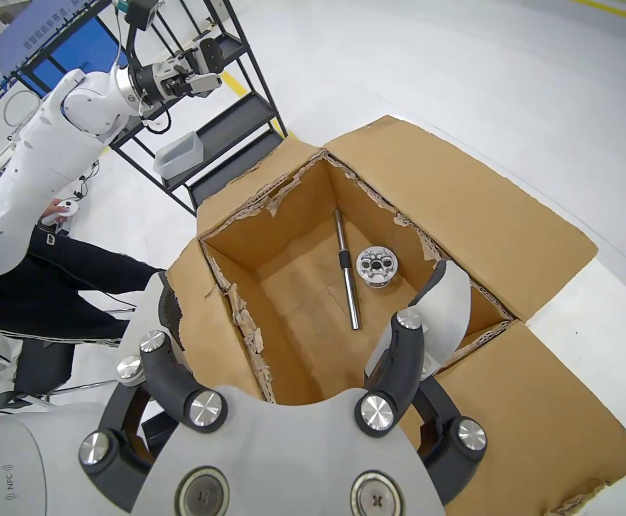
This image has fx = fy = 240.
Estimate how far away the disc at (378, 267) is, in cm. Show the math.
True size ≈ 6.1 cm
Endpoints: (362, 251), (391, 279)
Size in the image = √((391 - 362)² + (279 - 251)²) = 40 px
Distance from the camera = focal length × true size / size in the image = 240 × 6.1 / 40 = 36.6 cm
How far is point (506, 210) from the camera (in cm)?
22.3
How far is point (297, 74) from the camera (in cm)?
194.4
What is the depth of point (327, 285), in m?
0.429
